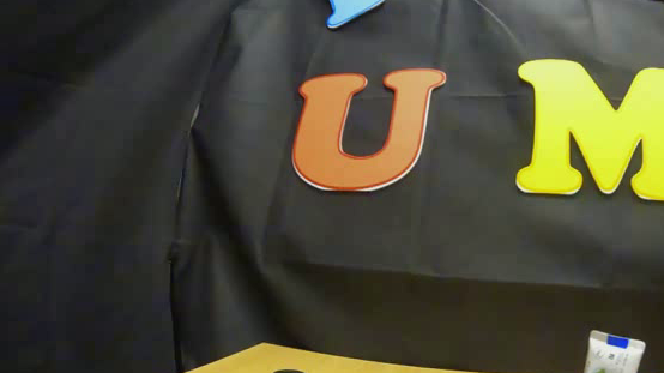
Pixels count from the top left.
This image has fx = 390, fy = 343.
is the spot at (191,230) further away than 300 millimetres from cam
yes
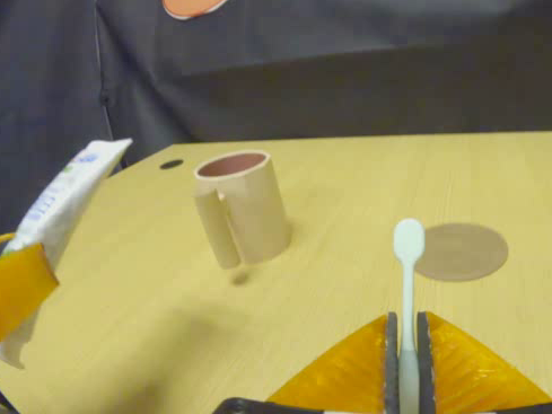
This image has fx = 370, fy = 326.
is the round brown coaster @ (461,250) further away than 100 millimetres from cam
yes
